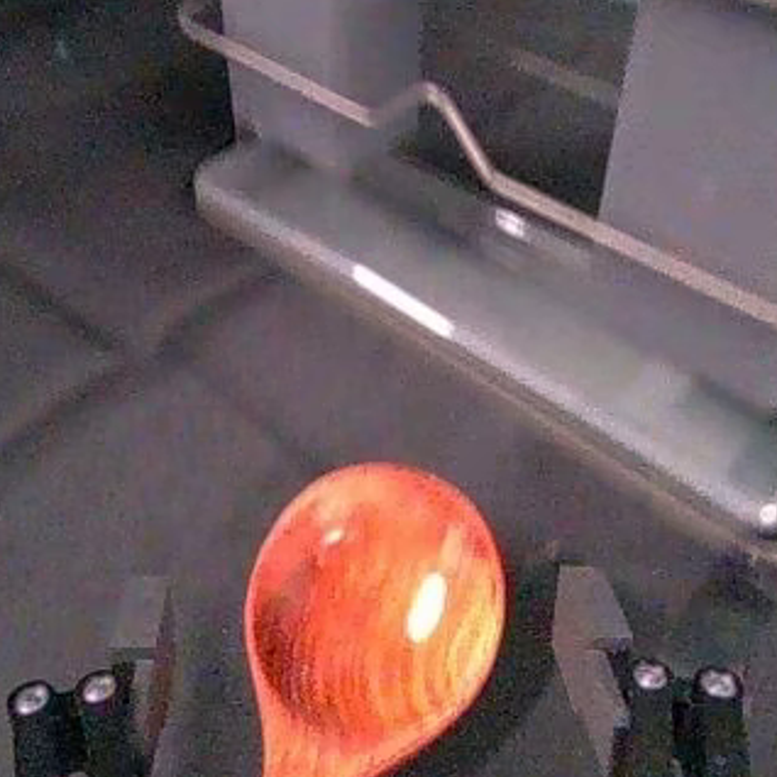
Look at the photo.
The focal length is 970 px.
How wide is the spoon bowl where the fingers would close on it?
6.0 centimetres
